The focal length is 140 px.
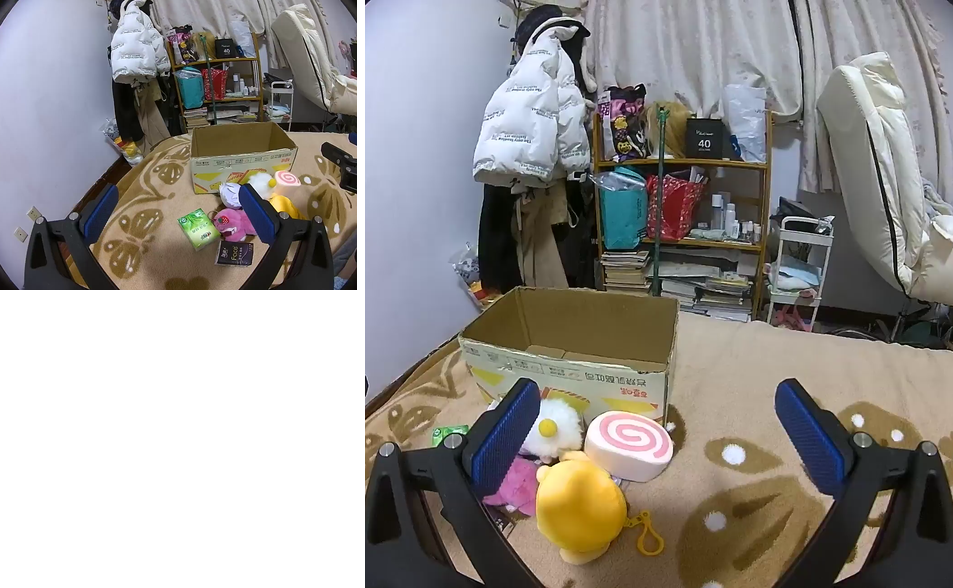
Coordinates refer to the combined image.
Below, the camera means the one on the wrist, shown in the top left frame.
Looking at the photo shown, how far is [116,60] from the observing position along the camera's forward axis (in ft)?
2.190

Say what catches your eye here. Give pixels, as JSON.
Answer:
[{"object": "open cardboard box", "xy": [241, 154]}]

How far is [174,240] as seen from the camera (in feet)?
0.792

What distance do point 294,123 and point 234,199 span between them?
61.58 inches

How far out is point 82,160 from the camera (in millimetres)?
912

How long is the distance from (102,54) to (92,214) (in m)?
1.408

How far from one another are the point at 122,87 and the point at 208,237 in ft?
3.412

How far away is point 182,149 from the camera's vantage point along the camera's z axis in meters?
0.550

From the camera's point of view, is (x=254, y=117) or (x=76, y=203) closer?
(x=76, y=203)

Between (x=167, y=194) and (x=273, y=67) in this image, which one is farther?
(x=273, y=67)

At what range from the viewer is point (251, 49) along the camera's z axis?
31.91 inches

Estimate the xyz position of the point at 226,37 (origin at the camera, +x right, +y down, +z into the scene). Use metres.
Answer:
(0.394, -0.889, 0.887)

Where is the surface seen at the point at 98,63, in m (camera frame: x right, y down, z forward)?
(-0.694, -0.709, 0.958)

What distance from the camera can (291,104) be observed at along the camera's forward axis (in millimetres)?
788

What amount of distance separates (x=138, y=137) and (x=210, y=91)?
0.682 metres

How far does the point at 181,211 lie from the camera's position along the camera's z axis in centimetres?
30.6

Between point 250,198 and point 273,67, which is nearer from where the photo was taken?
point 250,198

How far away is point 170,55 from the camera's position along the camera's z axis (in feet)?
3.132
